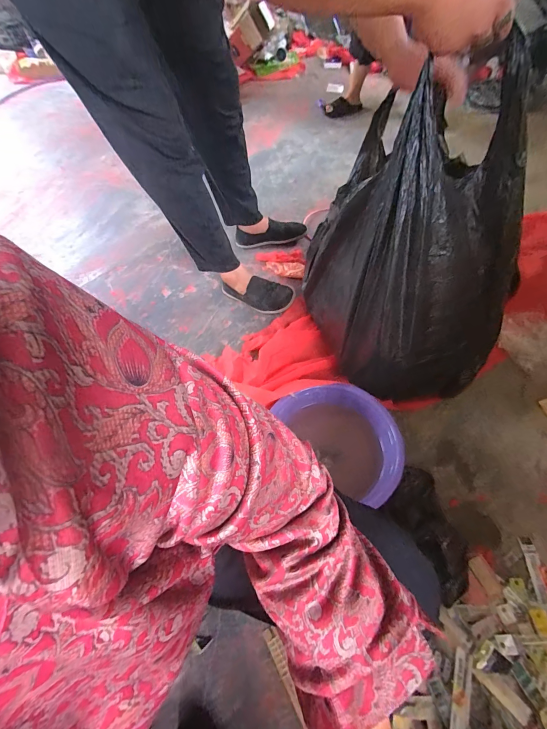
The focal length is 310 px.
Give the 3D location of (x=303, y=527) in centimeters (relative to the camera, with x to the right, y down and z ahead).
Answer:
(2.1, 11.6, 22.2)

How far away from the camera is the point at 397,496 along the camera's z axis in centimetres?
67.0

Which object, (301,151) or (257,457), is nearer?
(257,457)

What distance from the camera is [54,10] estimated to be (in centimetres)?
49.7

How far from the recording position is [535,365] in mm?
860

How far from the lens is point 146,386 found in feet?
0.399

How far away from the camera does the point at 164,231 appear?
50.56 inches

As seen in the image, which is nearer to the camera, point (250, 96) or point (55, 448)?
point (55, 448)

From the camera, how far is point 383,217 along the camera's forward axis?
23.36 inches

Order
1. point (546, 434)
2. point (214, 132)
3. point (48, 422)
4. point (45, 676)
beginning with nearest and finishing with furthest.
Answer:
point (48, 422)
point (45, 676)
point (546, 434)
point (214, 132)

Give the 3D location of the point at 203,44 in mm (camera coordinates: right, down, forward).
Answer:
(-162, -737, 722)

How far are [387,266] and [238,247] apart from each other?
73.4 centimetres

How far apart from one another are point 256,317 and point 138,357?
90.9cm

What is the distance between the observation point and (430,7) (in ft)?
1.284

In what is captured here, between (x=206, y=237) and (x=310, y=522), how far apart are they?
0.832 meters

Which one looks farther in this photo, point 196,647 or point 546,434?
point 546,434

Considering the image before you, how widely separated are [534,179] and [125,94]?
176.4 centimetres

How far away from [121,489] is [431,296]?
653 mm

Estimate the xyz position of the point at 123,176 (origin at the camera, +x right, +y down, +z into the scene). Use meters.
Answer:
(-0.706, -0.888, 1.477)

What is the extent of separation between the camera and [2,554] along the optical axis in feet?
0.274

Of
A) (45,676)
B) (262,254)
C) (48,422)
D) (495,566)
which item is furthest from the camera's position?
(262,254)

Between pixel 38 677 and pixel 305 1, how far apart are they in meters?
0.657

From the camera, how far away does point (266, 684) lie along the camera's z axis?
1.804 ft
